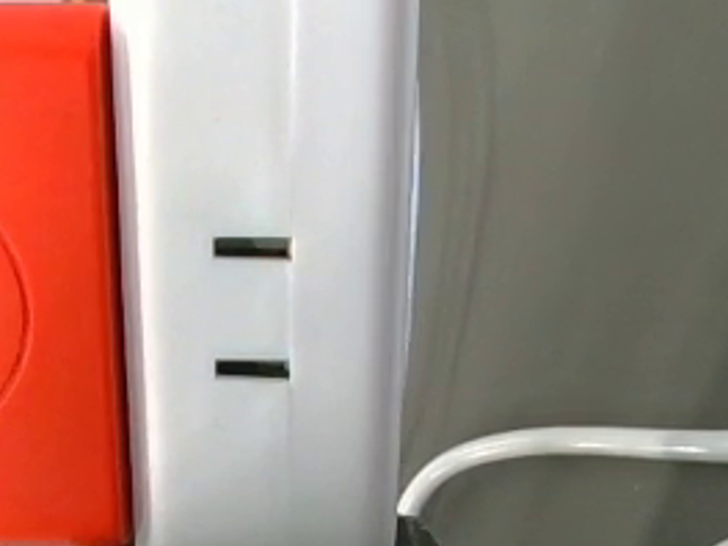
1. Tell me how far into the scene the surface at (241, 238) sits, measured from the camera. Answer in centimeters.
11.1 centimeters.
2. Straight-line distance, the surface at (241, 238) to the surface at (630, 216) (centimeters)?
19.1 centimeters.
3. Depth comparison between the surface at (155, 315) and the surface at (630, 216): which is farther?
The surface at (630, 216).
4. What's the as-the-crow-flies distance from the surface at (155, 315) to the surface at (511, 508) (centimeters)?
19.7 centimeters.
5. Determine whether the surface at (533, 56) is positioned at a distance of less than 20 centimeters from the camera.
No.
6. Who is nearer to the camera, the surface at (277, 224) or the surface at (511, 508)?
The surface at (277, 224).
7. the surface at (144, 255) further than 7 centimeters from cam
Yes.
